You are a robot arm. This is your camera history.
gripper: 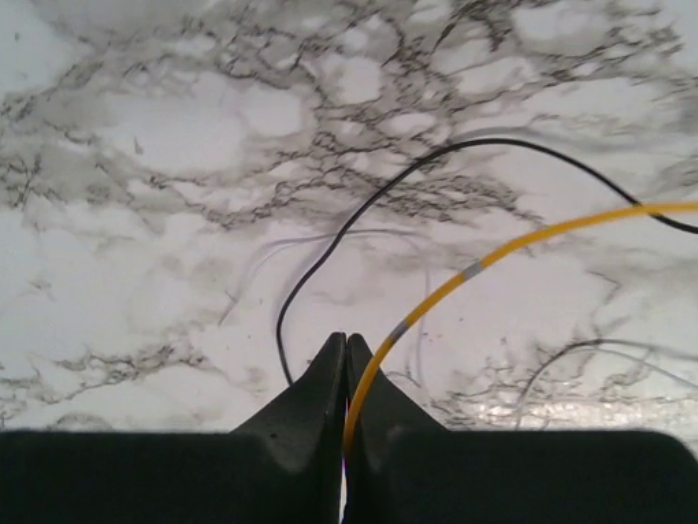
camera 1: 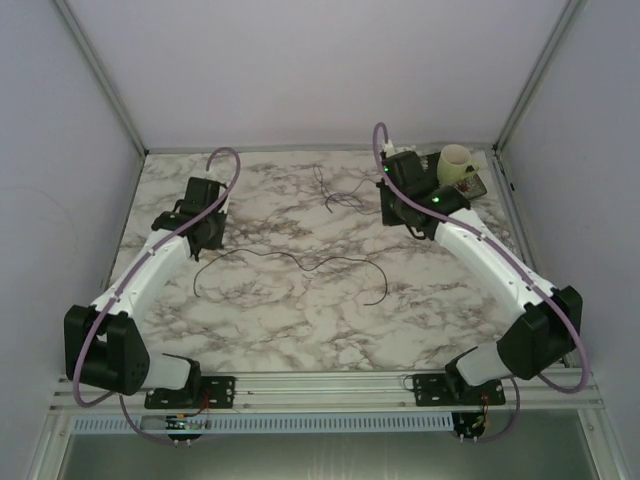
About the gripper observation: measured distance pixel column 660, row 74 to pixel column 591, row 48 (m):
0.03
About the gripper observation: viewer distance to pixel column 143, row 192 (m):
0.29
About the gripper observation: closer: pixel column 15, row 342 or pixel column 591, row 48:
pixel column 591, row 48
